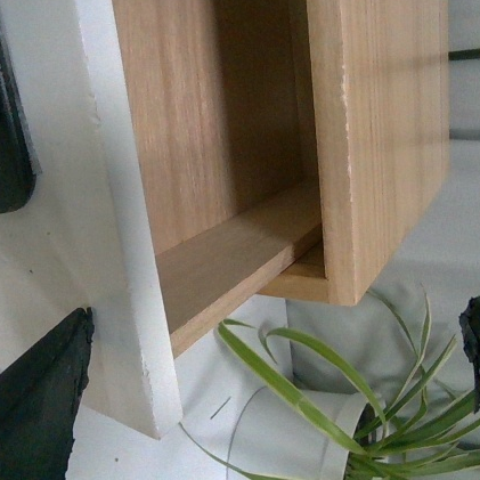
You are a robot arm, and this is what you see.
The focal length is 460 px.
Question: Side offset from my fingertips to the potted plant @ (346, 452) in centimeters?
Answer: 10.2 cm right

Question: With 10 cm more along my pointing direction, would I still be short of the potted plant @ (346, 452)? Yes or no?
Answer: Yes

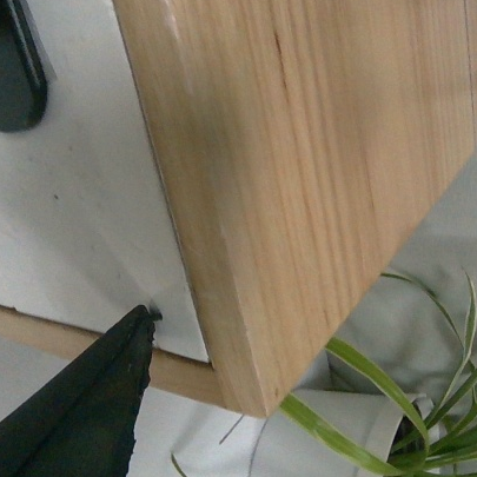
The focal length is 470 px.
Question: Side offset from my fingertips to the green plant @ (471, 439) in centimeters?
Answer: 15.1 cm right

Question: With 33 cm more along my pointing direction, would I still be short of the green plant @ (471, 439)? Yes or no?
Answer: No

